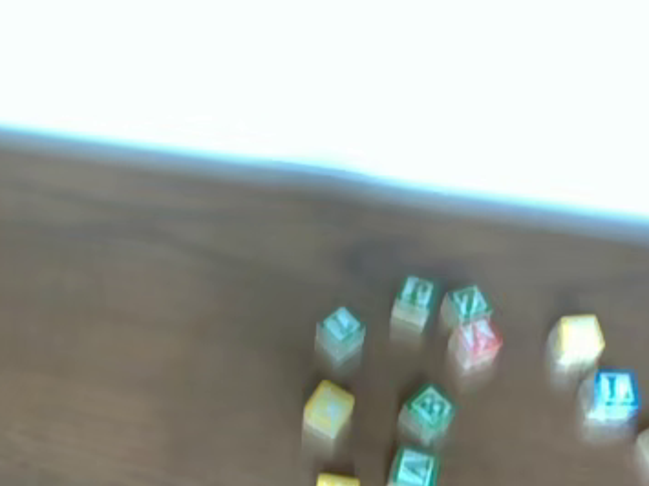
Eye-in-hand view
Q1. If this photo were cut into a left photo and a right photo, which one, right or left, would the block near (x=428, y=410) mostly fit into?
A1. Right

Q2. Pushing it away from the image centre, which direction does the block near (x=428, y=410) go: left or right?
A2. Right

